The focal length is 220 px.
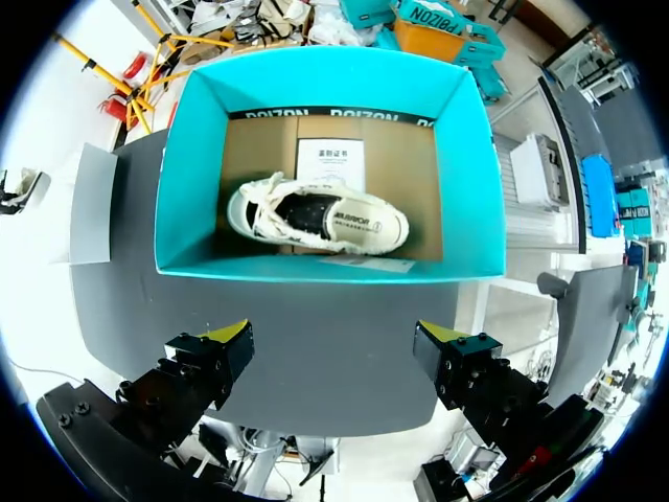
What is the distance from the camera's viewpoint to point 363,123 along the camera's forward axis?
0.339m

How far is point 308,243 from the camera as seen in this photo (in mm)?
239

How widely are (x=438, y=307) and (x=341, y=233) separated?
0.221 meters

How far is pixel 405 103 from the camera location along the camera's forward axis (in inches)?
11.37

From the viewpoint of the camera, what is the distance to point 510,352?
102.6 cm

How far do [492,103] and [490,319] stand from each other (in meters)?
1.527

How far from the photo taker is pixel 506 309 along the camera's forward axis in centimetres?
107.4

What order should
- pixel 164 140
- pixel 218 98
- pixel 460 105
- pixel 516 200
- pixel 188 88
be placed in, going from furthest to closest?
pixel 516 200 → pixel 164 140 → pixel 218 98 → pixel 460 105 → pixel 188 88

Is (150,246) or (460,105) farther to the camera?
(150,246)

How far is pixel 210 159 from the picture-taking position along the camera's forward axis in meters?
0.299

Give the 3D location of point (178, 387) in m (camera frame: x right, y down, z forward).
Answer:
(-0.051, 0.045, 0.047)

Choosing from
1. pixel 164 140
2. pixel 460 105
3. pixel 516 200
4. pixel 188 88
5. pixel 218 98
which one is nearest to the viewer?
pixel 188 88

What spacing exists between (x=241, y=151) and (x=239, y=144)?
15 millimetres

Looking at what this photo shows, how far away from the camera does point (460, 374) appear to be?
0.215 ft

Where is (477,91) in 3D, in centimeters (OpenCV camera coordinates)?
(19.4, -21.2, 19.5)

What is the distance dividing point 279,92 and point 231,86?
79 mm

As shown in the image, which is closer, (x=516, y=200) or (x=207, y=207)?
(x=207, y=207)

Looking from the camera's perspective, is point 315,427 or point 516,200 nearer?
point 315,427

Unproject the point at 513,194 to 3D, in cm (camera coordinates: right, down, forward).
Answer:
(111.1, -33.2, 100.0)

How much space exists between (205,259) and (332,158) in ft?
0.862

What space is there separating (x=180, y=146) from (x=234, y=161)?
0.130 m

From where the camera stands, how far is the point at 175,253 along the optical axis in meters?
0.226

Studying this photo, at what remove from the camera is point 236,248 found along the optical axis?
0.341 m
